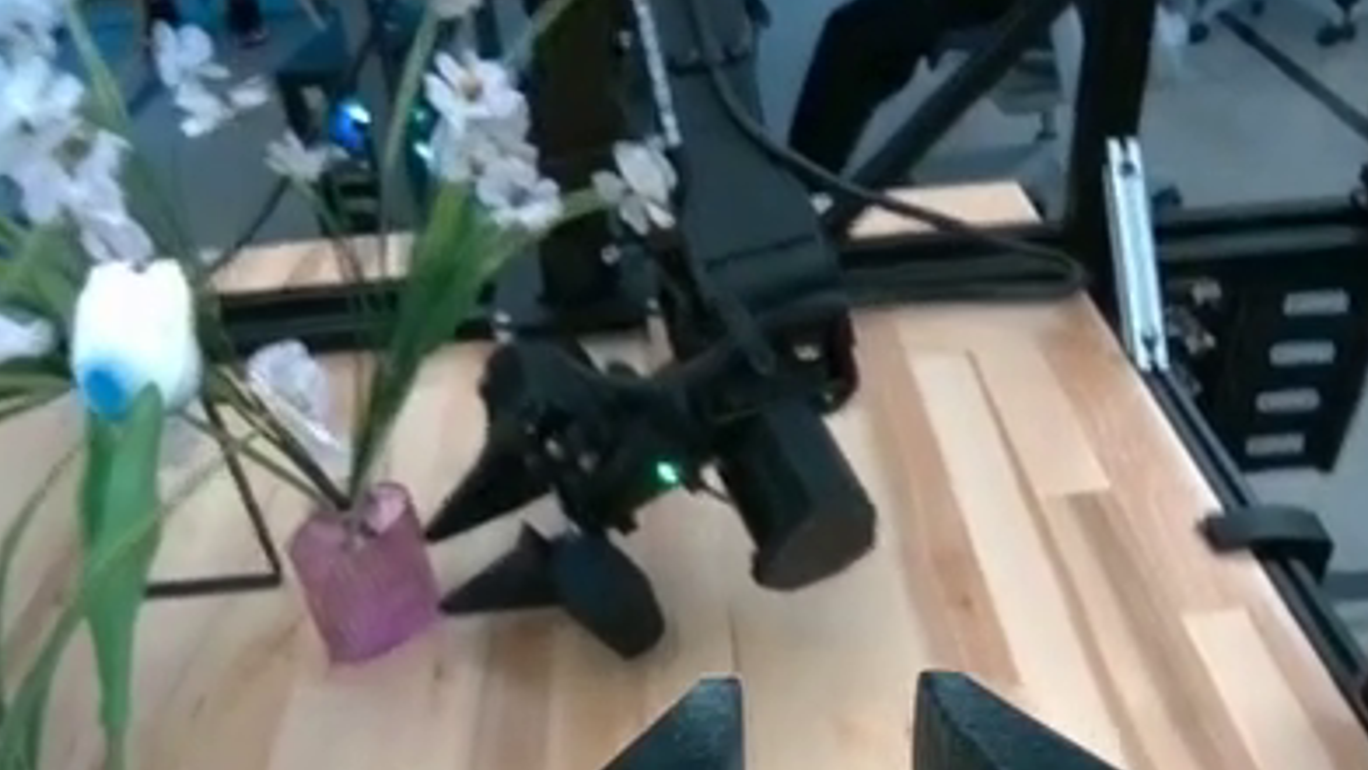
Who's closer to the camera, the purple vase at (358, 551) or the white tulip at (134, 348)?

the white tulip

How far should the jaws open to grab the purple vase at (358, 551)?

6.3 cm

